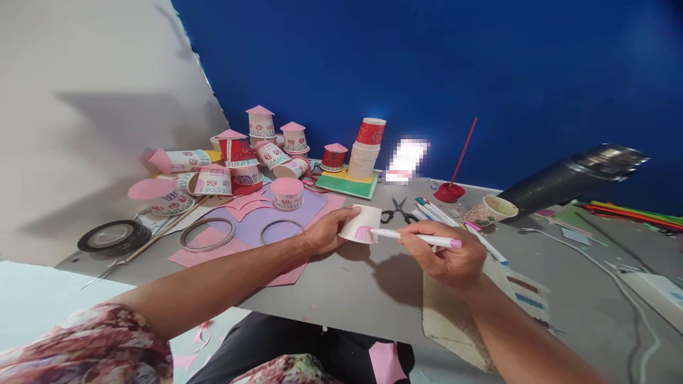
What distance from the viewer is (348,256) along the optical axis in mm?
317

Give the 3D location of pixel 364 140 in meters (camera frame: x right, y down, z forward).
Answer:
(0.071, -0.173, 0.411)

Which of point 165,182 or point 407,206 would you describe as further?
point 407,206

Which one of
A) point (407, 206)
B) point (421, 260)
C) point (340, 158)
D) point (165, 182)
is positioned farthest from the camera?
point (340, 158)

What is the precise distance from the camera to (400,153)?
48.5 cm

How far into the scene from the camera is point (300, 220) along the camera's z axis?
36.1cm

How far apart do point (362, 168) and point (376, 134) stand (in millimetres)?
114

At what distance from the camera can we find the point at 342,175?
0.504 m

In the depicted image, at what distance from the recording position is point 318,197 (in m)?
0.416

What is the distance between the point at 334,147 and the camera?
0.466 m

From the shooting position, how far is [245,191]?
16.17 inches

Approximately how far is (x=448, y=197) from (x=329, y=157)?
0.358 m

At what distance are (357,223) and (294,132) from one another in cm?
34.1

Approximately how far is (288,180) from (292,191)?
1.28 inches

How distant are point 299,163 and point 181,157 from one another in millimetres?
238

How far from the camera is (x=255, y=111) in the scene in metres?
0.401

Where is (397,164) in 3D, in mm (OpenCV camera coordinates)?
(175, -109, 481)

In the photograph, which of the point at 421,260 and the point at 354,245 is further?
the point at 354,245

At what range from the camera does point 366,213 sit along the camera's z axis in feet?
0.908

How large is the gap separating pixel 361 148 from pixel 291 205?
25.5 cm

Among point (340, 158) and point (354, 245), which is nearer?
point (354, 245)

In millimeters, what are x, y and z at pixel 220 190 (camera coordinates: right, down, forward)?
(-234, -7, 345)

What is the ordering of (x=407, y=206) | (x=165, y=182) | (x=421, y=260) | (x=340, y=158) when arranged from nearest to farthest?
(x=421, y=260), (x=165, y=182), (x=407, y=206), (x=340, y=158)
